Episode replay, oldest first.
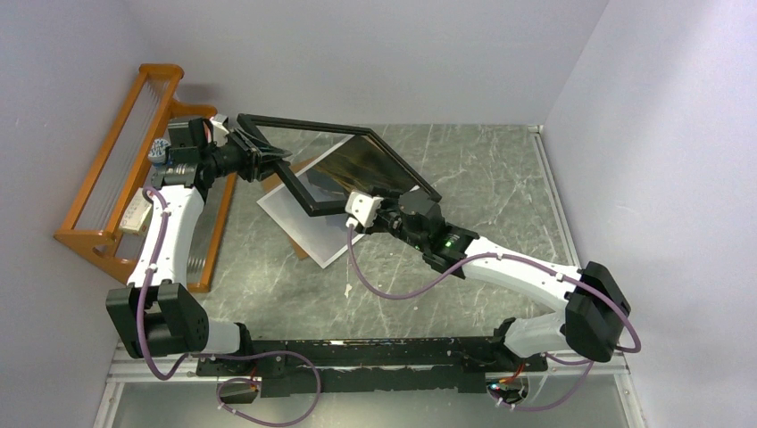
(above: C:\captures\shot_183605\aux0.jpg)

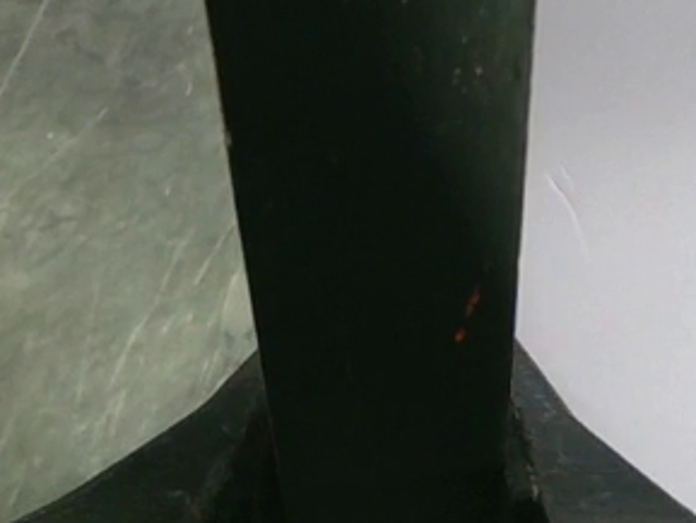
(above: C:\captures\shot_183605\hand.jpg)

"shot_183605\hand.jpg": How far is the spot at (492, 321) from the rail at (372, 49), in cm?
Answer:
2.6 cm
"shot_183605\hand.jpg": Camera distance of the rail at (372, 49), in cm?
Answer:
6.8 cm
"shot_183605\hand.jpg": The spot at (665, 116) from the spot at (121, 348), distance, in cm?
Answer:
48.5 cm
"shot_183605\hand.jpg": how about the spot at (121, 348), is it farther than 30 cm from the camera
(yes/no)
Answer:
Yes
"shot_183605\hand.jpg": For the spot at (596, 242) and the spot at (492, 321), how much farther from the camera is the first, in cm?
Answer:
81.7 cm
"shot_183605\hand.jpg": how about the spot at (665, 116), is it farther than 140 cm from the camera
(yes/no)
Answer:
No
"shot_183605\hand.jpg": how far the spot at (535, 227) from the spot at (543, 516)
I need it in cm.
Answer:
85.2 cm
